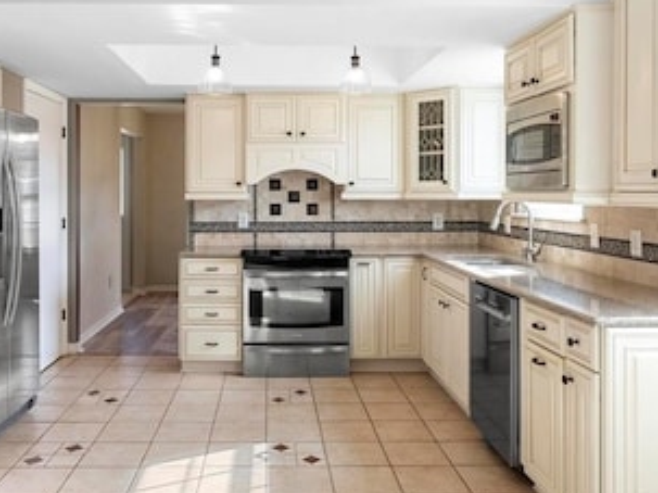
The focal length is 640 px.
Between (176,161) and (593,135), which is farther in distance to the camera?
(176,161)

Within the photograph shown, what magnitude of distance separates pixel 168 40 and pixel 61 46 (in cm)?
60

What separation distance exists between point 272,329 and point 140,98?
2096mm

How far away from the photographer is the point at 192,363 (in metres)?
4.79

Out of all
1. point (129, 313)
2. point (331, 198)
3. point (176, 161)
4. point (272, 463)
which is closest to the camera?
point (272, 463)

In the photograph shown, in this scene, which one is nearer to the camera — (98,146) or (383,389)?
(383,389)

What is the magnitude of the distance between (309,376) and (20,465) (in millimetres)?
2158

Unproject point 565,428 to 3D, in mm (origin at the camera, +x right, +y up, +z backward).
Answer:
(889, -685, -2549)

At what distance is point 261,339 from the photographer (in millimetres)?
4724

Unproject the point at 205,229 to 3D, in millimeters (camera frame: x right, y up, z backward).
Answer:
(-1047, 153, -5272)

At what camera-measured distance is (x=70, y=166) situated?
5056mm

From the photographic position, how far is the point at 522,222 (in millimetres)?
4572

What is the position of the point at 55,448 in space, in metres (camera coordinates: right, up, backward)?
(-1.43, -1.05, -3.30)

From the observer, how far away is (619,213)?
335 cm

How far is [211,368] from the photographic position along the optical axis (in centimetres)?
480

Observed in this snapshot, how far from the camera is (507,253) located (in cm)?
482

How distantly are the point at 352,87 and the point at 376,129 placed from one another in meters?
1.42

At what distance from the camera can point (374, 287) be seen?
4849mm

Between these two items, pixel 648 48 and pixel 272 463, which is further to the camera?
pixel 272 463

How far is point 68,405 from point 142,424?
0.64 meters

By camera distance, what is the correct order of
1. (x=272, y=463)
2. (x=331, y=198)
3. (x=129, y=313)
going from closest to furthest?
(x=272, y=463)
(x=331, y=198)
(x=129, y=313)

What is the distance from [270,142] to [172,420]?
2188 mm

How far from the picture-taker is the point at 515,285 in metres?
3.03
